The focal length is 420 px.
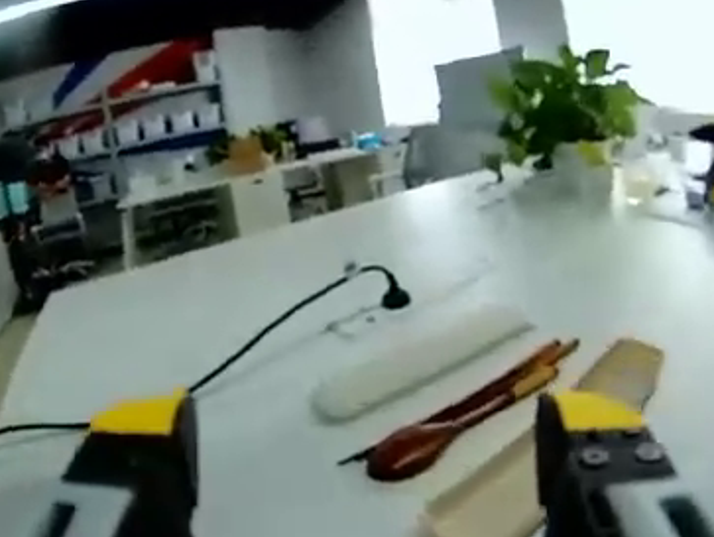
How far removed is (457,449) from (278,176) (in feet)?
8.951

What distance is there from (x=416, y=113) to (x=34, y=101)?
441.0 centimetres

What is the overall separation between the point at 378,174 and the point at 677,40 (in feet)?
7.959

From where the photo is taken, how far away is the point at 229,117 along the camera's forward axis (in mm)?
4569

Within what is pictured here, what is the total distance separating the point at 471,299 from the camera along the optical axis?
19.41 inches

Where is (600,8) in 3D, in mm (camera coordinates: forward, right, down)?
(1855, 1535, -1574)

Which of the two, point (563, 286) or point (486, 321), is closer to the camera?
point (486, 321)

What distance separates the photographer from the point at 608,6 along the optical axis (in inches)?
70.89

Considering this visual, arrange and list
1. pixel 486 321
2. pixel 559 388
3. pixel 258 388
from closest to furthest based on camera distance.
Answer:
pixel 559 388, pixel 258 388, pixel 486 321

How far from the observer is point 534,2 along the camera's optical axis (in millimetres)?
2216

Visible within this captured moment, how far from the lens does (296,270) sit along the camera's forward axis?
0.701 metres

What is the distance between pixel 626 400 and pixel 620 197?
69.3cm

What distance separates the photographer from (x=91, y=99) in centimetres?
378.0

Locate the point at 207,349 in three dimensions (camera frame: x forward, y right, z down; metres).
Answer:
(0.472, -0.181, 0.101)

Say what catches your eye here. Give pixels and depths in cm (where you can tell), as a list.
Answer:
- potted plant [565,105]: 80.0 cm
- black cable [286,315]
- white table [240,400]: 36.9 cm
- beige case tray [492,510]: 21.2 cm

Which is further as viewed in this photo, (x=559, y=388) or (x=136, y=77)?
(x=136, y=77)

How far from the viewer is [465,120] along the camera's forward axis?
2.923 metres

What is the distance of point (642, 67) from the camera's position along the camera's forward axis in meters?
1.798
